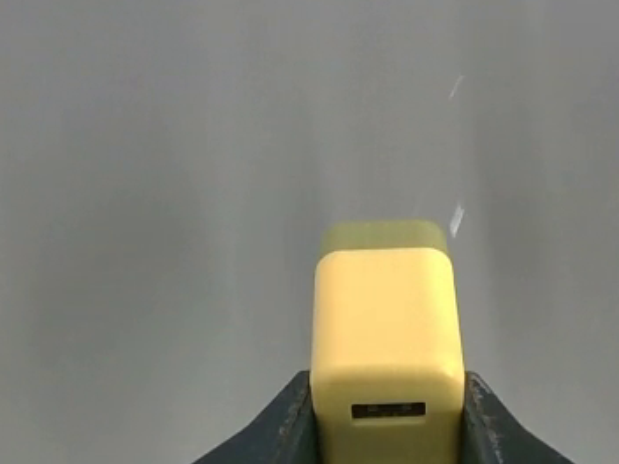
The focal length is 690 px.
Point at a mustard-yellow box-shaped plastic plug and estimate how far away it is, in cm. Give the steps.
Position in the image: (385, 362)
Edges: (312, 364), (463, 364)
Size in the image = 463 - 312 = 151 px
Physical size ≈ 2.6 cm
Depth = focal length · physical size / size in the image = 690 · 2.6 / 151 = 11.9 cm
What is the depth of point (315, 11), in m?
0.244
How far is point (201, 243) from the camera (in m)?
0.230
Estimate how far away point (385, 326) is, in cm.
12.3
